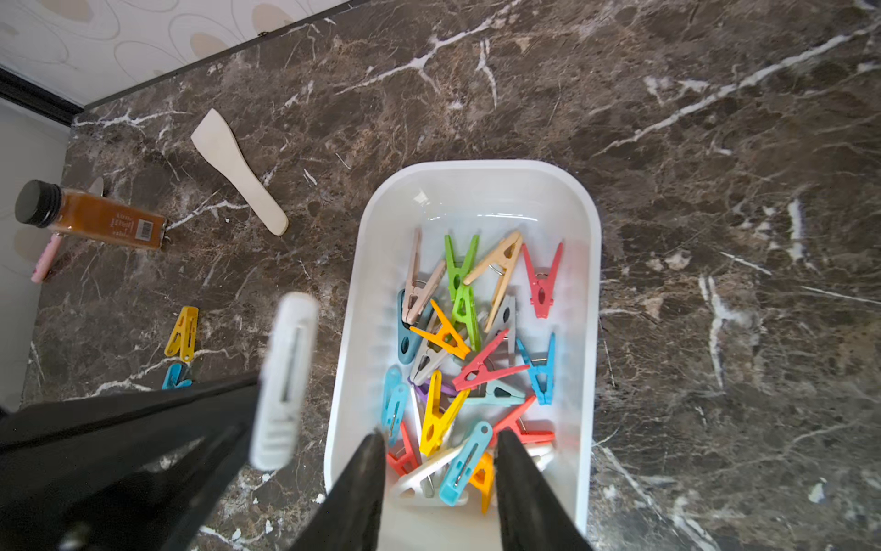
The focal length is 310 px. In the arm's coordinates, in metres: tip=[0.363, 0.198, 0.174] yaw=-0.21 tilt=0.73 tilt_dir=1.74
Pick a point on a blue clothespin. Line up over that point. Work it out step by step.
Blue clothespin: at (463, 465)
Where the gripper would land: (500, 387)
Error right in the picture ≈ -0.025 m
Error up in the picture ≈ -0.047 m
Picture right, in the arm's axes = (cos(yaw), sin(yaw)) = (cos(-0.21), sin(-0.21)) = (0.978, -0.208)
Picture up, in the arm's axes = (-sin(yaw), cos(yaw)) = (0.208, 0.978)
Move = error right × picture right + error up × picture up = -0.025 × (0.978, -0.208) + (-0.047) × (0.208, 0.978) = (-0.034, -0.041) m
Goal = tip + move = (0.363, 0.198) + (-0.034, -0.041) = (0.329, 0.157) m
Distance to move = √((-0.034)² + (-0.041)²) = 0.053 m
Lined up before the move (within 0.02 m)? 0.053 ≥ 0.02, so no
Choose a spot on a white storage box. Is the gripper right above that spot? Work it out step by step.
White storage box: at (457, 198)
Where the gripper would land: (500, 387)
Error right in the picture ≈ -0.027 m
Error up in the picture ≈ 0.137 m
Picture right, in the arm's axes = (cos(yaw), sin(yaw)) = (cos(-0.21), sin(-0.21)) = (0.978, -0.208)
Picture up, in the arm's axes = (-sin(yaw), cos(yaw)) = (0.208, 0.978)
Move = error right × picture right + error up × picture up = -0.027 × (0.978, -0.208) + 0.137 × (0.208, 0.978) = (0.002, 0.140) m
Goal = tip + move = (0.363, 0.198) + (0.002, 0.140) = (0.365, 0.338) m
Distance to move = √(0.002² + 0.140²) = 0.140 m
Lined up (within 0.02 m)? 0.140 ≥ 0.02, so no
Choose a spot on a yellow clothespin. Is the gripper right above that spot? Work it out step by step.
Yellow clothespin: at (181, 341)
Where the gripper would land: (500, 387)
Error right in the picture ≈ -0.347 m
Error up in the picture ≈ 0.028 m
Picture right, in the arm's axes = (cos(yaw), sin(yaw)) = (cos(-0.21), sin(-0.21)) = (0.978, -0.208)
Picture up, in the arm's axes = (-sin(yaw), cos(yaw)) = (0.208, 0.978)
Move = error right × picture right + error up × picture up = -0.347 × (0.978, -0.208) + 0.028 × (0.208, 0.978) = (-0.334, 0.100) m
Goal = tip + move = (0.363, 0.198) + (-0.334, 0.100) = (0.029, 0.298) m
Distance to move = √((-0.334)² + 0.100²) = 0.349 m
Lined up (within 0.02 m)? 0.349 ≥ 0.02, so no
